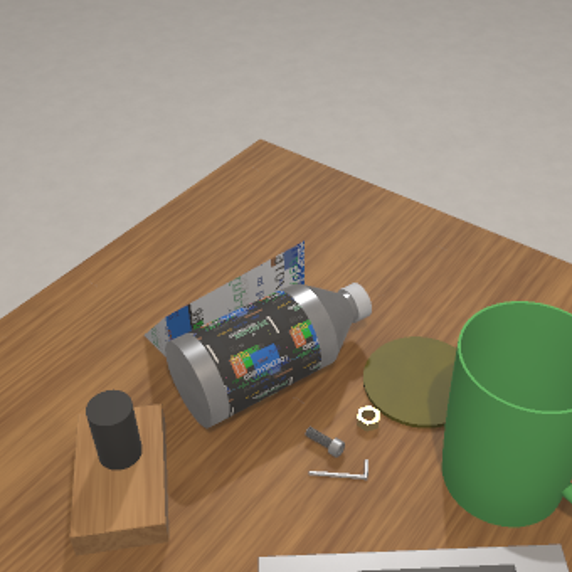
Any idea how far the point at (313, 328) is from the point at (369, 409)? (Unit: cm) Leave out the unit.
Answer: 7
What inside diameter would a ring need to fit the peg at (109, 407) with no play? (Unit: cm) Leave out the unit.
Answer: 3
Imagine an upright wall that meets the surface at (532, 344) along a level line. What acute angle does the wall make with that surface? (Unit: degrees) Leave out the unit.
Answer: 1
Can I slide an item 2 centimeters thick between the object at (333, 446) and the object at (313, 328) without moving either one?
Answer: yes
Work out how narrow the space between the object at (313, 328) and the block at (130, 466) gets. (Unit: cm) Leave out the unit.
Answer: 2
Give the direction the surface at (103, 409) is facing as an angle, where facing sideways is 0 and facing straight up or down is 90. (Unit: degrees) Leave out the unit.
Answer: 90
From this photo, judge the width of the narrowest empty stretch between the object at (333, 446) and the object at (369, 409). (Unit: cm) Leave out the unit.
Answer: 2
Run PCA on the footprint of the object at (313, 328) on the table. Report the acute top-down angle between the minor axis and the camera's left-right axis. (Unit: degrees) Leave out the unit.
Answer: 58
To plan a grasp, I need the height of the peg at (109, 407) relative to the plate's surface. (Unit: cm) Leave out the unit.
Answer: 5
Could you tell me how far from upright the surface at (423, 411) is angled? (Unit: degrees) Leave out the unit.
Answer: 90
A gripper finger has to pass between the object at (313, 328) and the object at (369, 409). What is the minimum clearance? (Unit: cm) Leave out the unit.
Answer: 4
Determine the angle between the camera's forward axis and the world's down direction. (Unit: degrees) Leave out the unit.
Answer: 48
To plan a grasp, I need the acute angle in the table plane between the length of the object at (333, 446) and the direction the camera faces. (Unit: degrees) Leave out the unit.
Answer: 52
